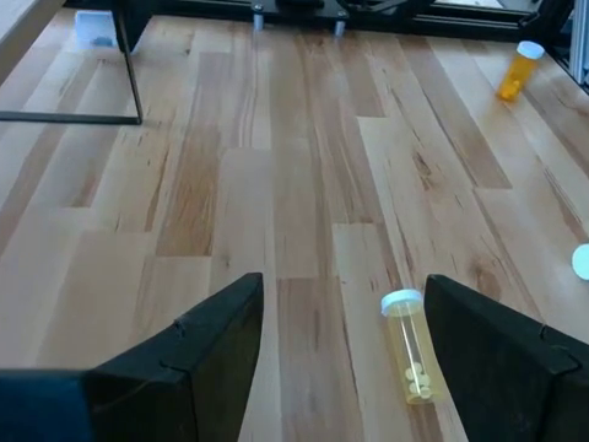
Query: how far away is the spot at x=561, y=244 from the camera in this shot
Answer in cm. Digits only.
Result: 30.9
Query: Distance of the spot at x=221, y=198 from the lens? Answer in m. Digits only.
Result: 0.314
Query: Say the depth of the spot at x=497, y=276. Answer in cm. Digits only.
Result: 28.4
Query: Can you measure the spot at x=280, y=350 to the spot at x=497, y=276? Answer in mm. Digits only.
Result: 169
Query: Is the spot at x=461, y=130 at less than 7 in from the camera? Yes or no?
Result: No
